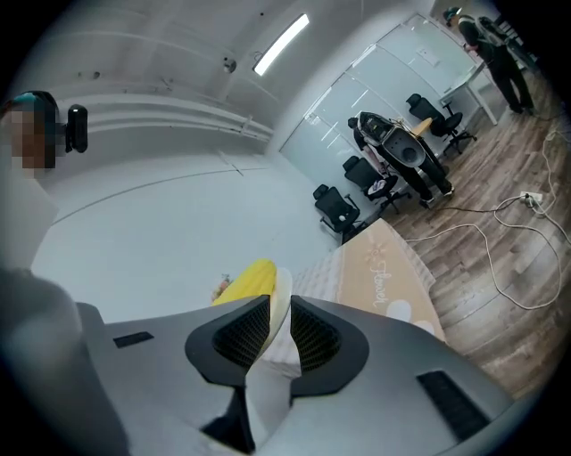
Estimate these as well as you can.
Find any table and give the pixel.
(380, 267)
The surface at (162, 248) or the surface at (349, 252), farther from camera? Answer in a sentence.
I'd go with the surface at (162, 248).
